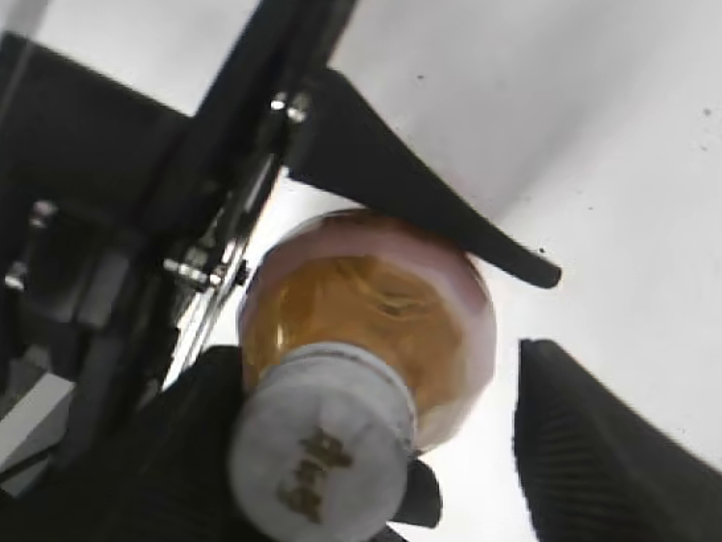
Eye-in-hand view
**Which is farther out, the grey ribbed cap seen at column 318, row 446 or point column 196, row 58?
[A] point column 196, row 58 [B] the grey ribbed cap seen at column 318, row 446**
[A] point column 196, row 58

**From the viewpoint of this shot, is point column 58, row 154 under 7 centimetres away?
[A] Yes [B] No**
[B] No

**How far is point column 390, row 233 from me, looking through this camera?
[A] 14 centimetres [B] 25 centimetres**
[A] 14 centimetres

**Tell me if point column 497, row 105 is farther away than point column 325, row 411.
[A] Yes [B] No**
[A] Yes

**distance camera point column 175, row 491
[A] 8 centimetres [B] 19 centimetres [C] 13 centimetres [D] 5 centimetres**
[A] 8 centimetres

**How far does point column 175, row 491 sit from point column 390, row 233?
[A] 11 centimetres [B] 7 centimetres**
[B] 7 centimetres

